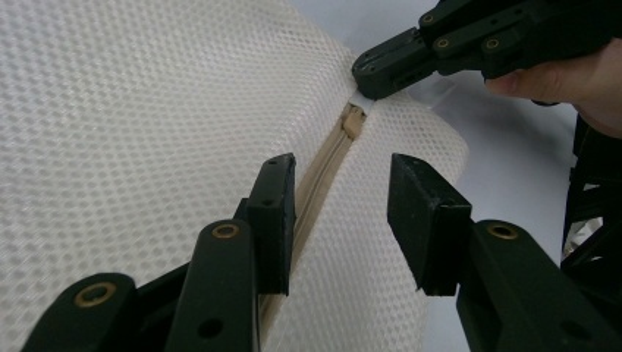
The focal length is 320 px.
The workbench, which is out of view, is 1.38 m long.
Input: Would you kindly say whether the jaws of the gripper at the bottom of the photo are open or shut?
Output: They are open.
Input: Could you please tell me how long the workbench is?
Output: The workbench is 1.38 m long.
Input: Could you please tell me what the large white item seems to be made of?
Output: It seems to be made of a woven, mesh-like fabric.
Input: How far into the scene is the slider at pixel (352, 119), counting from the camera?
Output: 178 millimeters
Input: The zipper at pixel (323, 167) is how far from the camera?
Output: 161 millimeters
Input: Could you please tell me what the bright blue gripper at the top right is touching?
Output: The gripper at the top right is actually black rather than bright blue, and it is at the end of the zipper on the white fabric.
